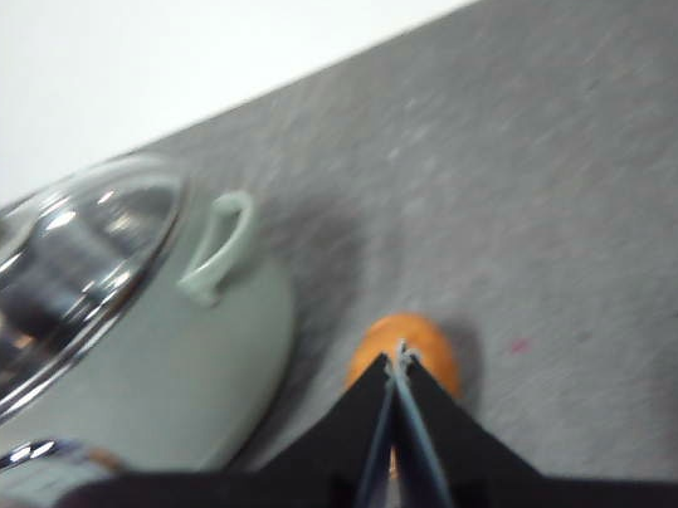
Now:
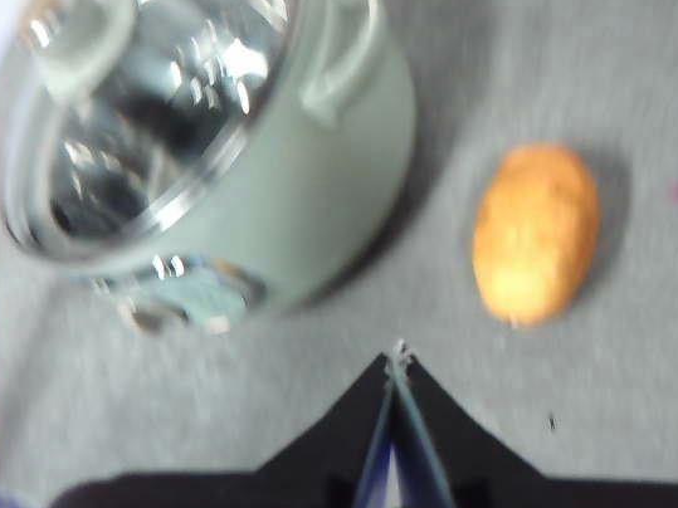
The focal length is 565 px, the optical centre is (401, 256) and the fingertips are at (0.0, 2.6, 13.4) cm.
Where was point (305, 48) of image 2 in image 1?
[185, 243]
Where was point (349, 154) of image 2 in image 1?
[226, 333]
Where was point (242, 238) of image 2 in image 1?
[102, 418]
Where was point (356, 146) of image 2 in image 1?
[234, 327]
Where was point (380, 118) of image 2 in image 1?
[258, 306]
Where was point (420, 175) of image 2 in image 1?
[299, 369]
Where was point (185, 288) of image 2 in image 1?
[34, 478]
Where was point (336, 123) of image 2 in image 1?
[212, 298]
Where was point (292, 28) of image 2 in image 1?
[174, 226]
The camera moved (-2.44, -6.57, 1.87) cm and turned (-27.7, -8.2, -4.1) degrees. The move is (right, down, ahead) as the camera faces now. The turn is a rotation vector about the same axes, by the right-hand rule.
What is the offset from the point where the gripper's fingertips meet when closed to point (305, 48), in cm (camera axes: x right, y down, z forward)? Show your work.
Same point in image 1: (185, 243)
Lens distortion: small
Without the rotation = (185, 243) rotated by (27.7, 8.2, 4.1) degrees = (263, -65)
Disparity in y = -65 − 48 = -113 px
Pixels from centre = -65 − 256 = -321 px
Depth = (focal length × move down − pixels from centre × move ahead) ÷ disparity = (565 × (-6.57) − (-321) × 1.87) ÷ (-113) = (-3712.05 − (-600.27)) ÷ (-113) = -3111.78 ÷ (-113) = 27.5 cm
Right of the camera = (x − centre x) × depth ÷ focal length = (305 − 401) × 27.5 ÷ 565 = -4.7 cm
Down from the camera = (y − centre y) × depth ÷ focal length = (48 − 256) × 27.5 ÷ 565 = -10.1 cm
Offset = (right, down, depth) − fingertips = (-4.7, -10.1, 27.5) − (0.0, 2.6, 13.4) = (-4.7, -12.7, 14.1) cm
Between the fingers? no
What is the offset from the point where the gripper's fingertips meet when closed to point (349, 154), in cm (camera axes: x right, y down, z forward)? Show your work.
Same point in image 1: (226, 333)
Lens distortion: small
Without the rotation = (226, 333) rotated by (27.7, 8.2, 4.1) degrees = (310, 42)
Disparity in y = 42 − 154 = -112 px
Pixels from centre = 42 − 256 = -214 px
Depth = (focal length × move down − pixels from centre × move ahead) ÷ disparity = (565 × (-6.57) − (-214) × 1.87) ÷ (-112) = (-3712.05 − (-400.18)) ÷ (-112) = -3311.87 ÷ (-112) = 29.6 cm
Right of the camera = (x − centre x) × depth ÷ focal length = (349 − 401) × 29.6 ÷ 565 = -2.7 cm
Down from the camera = (y − centre y) × depth ÷ focal length = (154 − 256) × 29.6 ÷ 565 = -5.3 cm
Offset = (right, down, depth) − fingertips = (-2.7, -5.3, 29.6) − (0.0, 2.6, 13.4) = (-2.7, -7.9, 16.2) cm
Between the fingers? no
